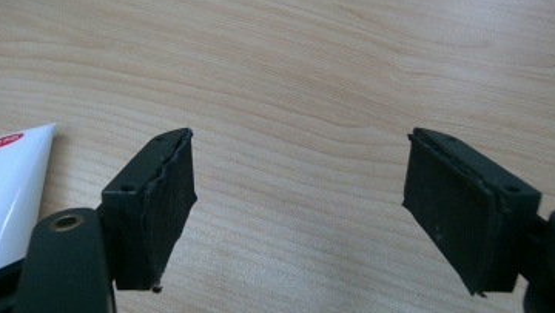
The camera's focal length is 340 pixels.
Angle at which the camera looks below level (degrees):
60
